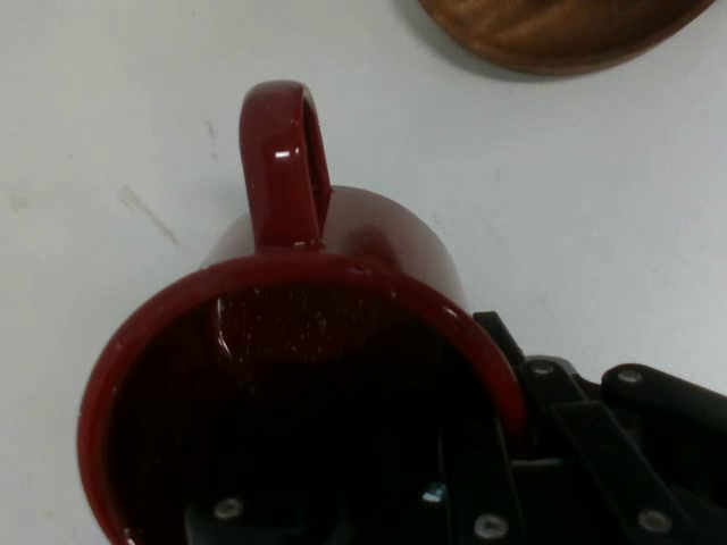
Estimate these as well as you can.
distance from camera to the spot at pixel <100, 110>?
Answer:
approximately 32.5 cm
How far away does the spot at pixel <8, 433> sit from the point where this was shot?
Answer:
approximately 32.0 cm
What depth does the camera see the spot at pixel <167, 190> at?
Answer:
approximately 31.6 cm
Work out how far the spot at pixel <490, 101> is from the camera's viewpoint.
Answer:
approximately 29.2 cm
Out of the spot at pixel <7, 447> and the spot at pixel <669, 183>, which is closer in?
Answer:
the spot at pixel <669, 183>
